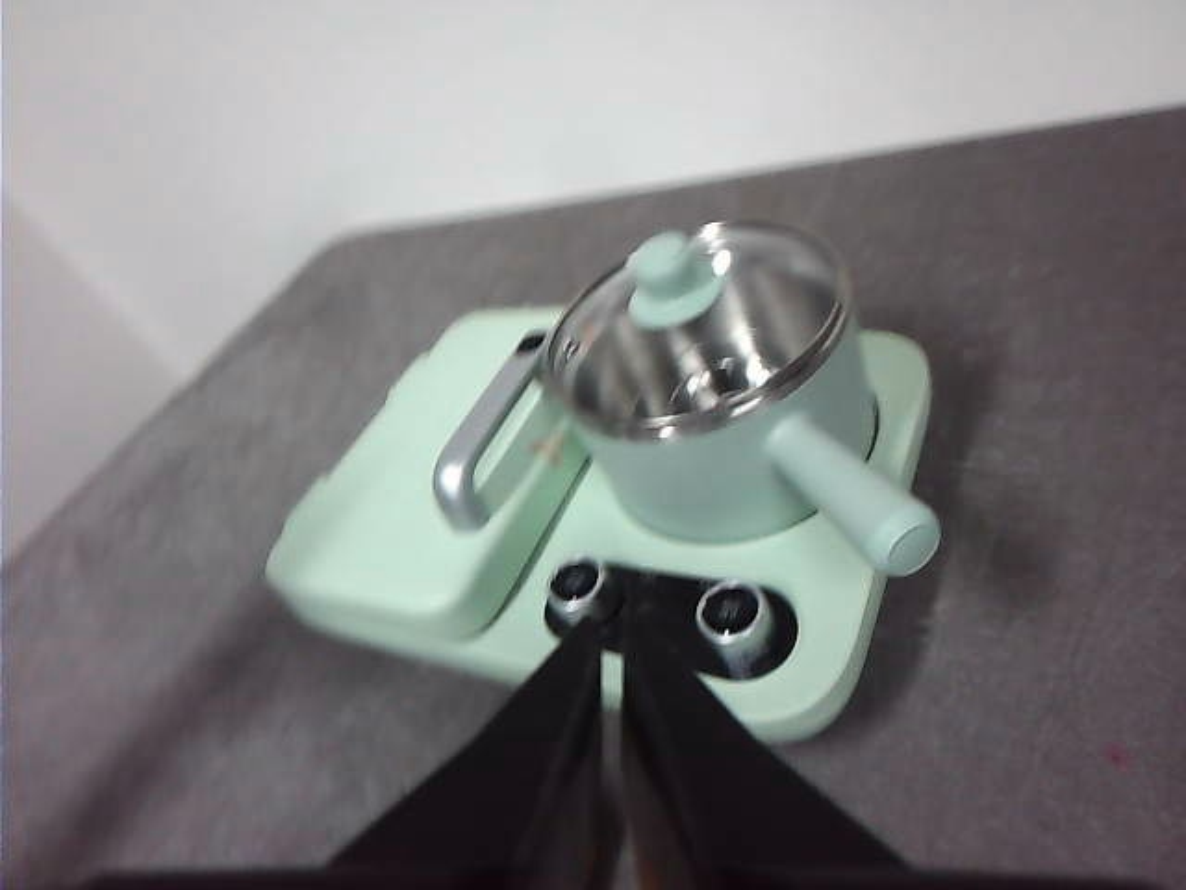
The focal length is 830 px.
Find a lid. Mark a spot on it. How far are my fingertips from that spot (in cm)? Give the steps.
Where the fingertips would meet: pixel (614, 642), depth: about 12.3 cm
Lid: pixel (718, 319), depth: about 42.9 cm
Ahead = object depth - fingertip depth = 42.9 - 12.3 = 30.6 cm
Right of the fingertips: about 5.5 cm
Down from the fingertips: about -9.3 cm
Total distance = sqrt(ahead^2 + right^2 + down^2) = sqrt(30.6^2 + 5.5^2 + (-9.3)^2) = 32.5 cm
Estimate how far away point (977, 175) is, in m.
0.668
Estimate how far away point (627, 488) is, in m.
0.431
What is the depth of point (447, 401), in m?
0.563
